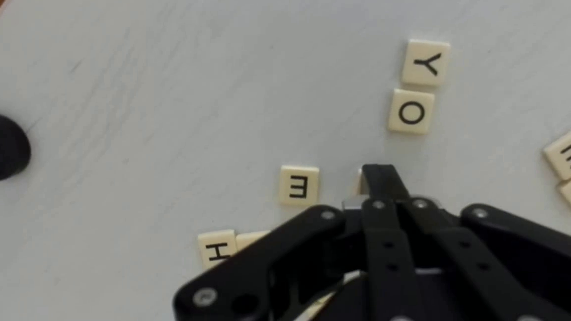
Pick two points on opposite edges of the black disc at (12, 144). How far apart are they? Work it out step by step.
True size ≈ 2.5 cm
Endpoints: (12, 121), (12, 175)
Apparent size = 175 - 121 = 54 px
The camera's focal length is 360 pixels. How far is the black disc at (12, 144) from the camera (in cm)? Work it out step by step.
Depth = focal length · true size / apparent size = 360 · 2.5 / 54 = 16.7 cm
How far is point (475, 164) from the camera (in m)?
0.17
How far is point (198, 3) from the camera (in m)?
0.16
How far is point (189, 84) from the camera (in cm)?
16.5
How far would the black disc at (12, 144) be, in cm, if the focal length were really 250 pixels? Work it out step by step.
Depth = focal length · true size / apparent size = 250 · 2.5 / 54 = 11.6 cm
